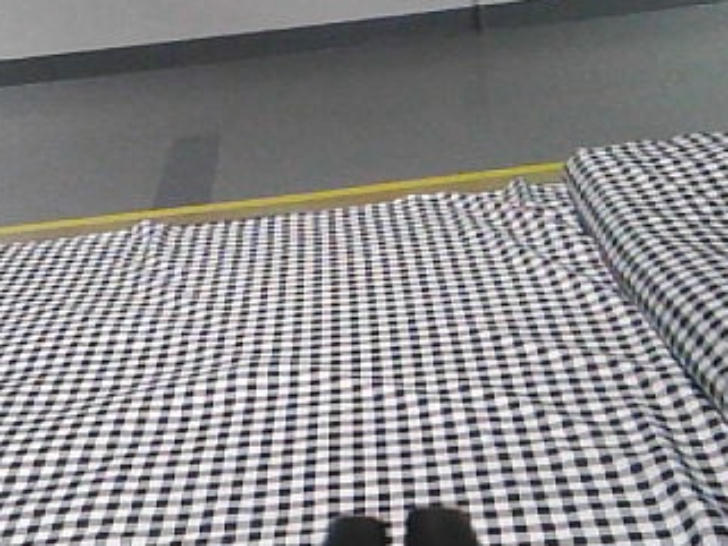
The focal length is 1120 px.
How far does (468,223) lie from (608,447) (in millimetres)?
543

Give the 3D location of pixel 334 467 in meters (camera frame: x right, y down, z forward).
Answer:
(-0.025, 0.167, 0.953)

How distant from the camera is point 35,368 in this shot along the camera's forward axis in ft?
3.942

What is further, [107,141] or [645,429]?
[107,141]

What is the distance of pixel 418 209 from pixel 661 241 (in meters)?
0.399

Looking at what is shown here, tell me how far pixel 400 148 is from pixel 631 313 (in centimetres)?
232.9

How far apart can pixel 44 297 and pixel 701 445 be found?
0.814 meters

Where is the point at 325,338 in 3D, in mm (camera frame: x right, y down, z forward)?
(-41, 70, 1179)

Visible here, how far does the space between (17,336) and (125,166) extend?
7.727 ft

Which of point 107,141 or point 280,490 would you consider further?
point 107,141

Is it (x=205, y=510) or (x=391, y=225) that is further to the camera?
(x=391, y=225)

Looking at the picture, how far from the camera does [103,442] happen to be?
104.0 centimetres

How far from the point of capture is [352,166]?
3.335m

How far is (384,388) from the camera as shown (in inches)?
41.99

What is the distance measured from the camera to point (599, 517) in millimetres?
845

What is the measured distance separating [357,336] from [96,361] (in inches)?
10.93

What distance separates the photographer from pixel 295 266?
1367 mm

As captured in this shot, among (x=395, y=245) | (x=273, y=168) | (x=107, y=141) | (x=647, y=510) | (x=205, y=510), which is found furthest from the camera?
(x=107, y=141)

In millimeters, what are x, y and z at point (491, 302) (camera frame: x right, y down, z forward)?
(137, 32, 1206)

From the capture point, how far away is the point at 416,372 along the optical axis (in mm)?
1087

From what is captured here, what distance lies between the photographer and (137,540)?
2.927 ft

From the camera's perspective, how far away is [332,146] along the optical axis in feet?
11.572

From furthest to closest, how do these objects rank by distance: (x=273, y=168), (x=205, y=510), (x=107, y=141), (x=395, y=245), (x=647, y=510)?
(x=107, y=141) → (x=273, y=168) → (x=395, y=245) → (x=205, y=510) → (x=647, y=510)
